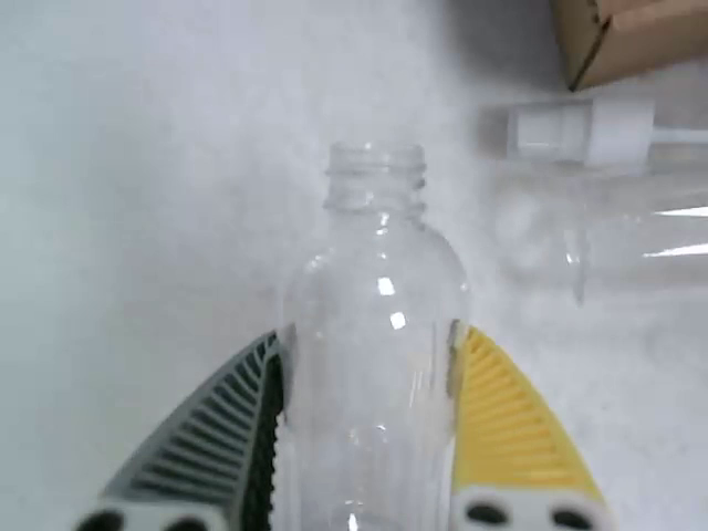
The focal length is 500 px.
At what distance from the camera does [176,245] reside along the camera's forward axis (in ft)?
0.718

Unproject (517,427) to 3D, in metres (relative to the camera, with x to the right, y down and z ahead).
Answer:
(0.036, 0.036, 0.113)

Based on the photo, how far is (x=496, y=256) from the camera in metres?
0.185

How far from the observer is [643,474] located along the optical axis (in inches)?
6.91

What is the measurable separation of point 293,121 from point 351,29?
0.041m

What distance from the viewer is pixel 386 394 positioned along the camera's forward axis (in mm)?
124

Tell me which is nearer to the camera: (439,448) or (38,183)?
(439,448)

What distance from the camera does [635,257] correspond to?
173 millimetres

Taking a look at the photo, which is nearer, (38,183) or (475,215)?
(475,215)

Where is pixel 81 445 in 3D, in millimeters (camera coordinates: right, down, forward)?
(-130, 84, 238)

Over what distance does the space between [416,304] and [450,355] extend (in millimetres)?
17

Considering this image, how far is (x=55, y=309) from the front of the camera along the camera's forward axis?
0.780ft

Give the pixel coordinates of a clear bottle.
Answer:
[376,288]

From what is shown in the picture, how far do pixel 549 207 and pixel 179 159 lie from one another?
0.152 metres

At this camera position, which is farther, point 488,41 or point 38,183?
point 38,183

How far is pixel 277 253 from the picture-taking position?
0.680 feet

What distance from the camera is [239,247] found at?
0.211 metres

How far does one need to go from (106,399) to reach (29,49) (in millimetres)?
166

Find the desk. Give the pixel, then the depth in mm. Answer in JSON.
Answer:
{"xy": [145, 166], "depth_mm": 220}
